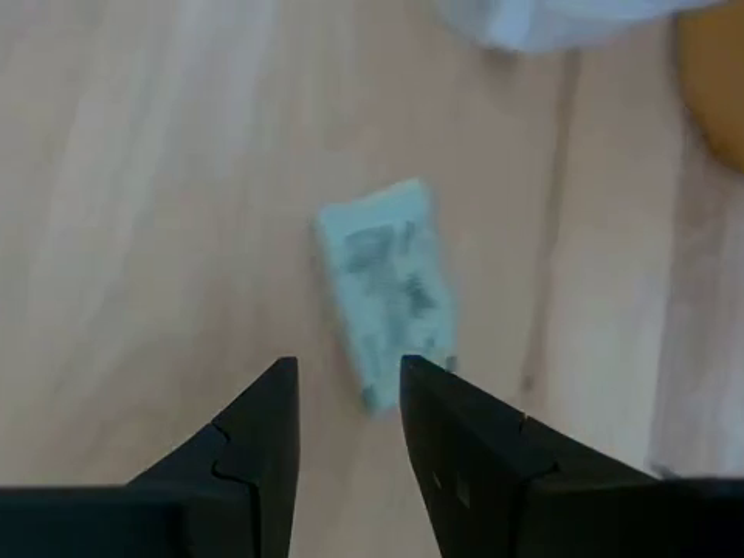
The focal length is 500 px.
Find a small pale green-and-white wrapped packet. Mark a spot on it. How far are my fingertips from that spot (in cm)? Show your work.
Where the fingertips would meet: pixel (346, 373), depth ≈ 11.0 cm
Small pale green-and-white wrapped packet: pixel (391, 289), depth ≈ 14.5 cm
Forward = object depth - fingertip depth = 14.5 - 11.0 = 3.5 cm
Right of the fingertips ≈ 1.6 cm
Down from the fingertips ≈ -1.8 cm
Distance = √(forward² + right² + down²) = √(3.5² + 1.6² + (-1.8)²) = 4.2 cm
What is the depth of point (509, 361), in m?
0.153
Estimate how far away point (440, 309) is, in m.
0.149
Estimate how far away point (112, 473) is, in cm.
12.8
